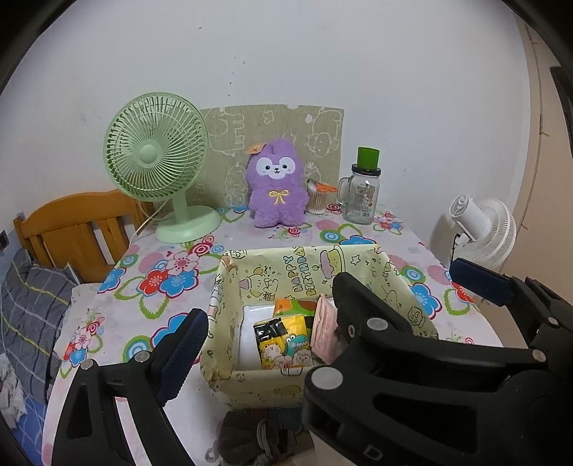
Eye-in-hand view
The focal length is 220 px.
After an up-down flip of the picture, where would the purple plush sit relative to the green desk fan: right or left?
right

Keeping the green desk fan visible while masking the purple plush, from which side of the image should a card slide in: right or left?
right

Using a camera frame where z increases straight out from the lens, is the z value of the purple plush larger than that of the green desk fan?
yes

